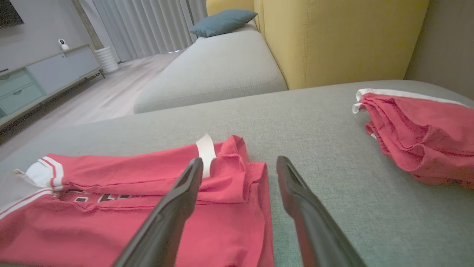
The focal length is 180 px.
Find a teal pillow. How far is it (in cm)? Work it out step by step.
Pixel: (227, 20)
Edges: (194, 33), (253, 11)
Size in the image = √((253 - 194)² + (33 - 11)²) = 63 px
Physical size ≈ 53.3 cm
Distance = focal length · physical size / size in the image = 180 · 53.3 / 63 = 152.3 cm
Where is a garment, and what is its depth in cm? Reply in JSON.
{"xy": [69, 226], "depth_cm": 19.4}
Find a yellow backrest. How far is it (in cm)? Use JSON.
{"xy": [341, 41], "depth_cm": 43.8}
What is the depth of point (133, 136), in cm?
35.2
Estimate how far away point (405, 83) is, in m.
0.388
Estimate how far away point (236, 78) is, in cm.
61.3
